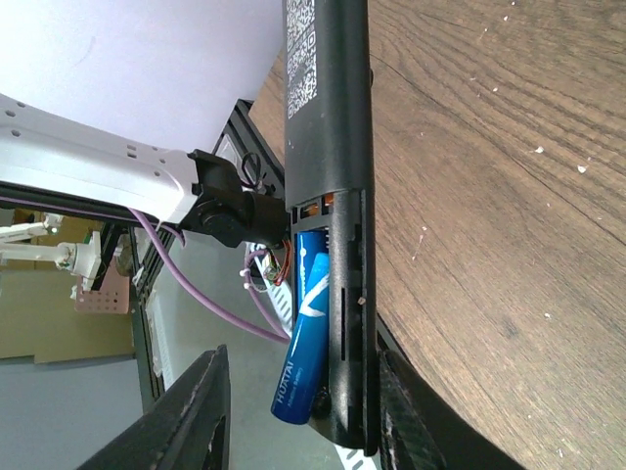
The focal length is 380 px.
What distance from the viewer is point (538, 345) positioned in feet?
0.856

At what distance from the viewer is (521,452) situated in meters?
0.259

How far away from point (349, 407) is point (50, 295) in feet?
13.217

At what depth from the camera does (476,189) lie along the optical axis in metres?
0.314

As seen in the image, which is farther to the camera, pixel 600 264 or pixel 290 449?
pixel 290 449

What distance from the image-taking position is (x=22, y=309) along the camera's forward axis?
3.211 m

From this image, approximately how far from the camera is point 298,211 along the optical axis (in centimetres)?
10.9

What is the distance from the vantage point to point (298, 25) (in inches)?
4.52

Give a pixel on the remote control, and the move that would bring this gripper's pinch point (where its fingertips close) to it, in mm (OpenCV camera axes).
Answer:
(328, 98), offset (3, -70, 4)

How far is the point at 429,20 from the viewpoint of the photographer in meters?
0.379

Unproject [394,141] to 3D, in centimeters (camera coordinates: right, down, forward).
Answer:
(8.6, -9.6, 39.1)

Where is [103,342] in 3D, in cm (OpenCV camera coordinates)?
(-188.5, 97.2, 343.0)

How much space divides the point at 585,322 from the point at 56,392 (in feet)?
12.531

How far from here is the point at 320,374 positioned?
96 mm

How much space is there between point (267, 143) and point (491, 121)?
355 mm

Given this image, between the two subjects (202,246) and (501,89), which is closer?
(501,89)

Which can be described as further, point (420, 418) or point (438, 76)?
point (438, 76)

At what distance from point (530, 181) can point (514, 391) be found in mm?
152
